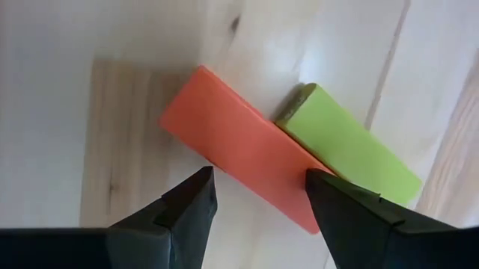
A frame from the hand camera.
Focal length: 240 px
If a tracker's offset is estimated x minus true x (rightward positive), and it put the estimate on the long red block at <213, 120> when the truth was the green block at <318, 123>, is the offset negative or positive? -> negative
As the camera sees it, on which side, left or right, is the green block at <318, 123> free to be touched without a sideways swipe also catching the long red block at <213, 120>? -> right
